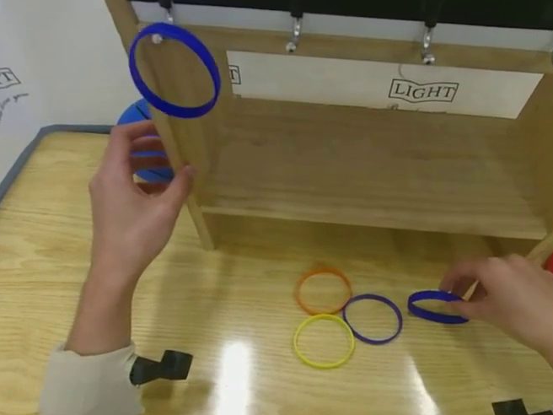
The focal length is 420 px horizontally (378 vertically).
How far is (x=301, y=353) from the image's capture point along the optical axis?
0.452m

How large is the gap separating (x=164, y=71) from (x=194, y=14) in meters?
0.072

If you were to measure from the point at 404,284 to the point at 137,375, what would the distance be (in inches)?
12.47

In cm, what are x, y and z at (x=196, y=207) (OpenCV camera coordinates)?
(-8.6, 0.2, 46.7)

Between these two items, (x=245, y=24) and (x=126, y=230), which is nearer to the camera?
(x=245, y=24)

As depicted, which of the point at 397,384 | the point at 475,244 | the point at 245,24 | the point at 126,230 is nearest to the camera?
the point at 245,24

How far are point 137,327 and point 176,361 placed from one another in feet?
0.399

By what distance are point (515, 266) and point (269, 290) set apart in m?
0.272

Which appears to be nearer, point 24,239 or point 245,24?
point 245,24

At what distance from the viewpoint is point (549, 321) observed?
0.308m

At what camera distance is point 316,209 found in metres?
0.450

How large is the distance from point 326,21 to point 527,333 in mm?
298

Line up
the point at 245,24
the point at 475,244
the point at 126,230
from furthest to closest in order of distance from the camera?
the point at 475,244
the point at 126,230
the point at 245,24

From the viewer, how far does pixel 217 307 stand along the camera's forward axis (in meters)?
0.494

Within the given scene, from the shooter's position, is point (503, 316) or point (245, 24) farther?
point (503, 316)

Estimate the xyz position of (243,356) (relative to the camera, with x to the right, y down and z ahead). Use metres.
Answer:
(-0.036, 0.181, 0.455)

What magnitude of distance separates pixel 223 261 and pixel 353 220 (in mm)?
188

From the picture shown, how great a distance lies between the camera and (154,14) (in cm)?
28.2

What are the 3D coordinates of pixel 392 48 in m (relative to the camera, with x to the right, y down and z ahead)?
(0.075, -0.113, 0.276)

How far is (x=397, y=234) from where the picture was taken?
1.799ft

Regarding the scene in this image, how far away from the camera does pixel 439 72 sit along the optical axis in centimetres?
54.9

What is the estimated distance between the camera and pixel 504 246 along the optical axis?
538 mm

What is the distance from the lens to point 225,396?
42.8 cm
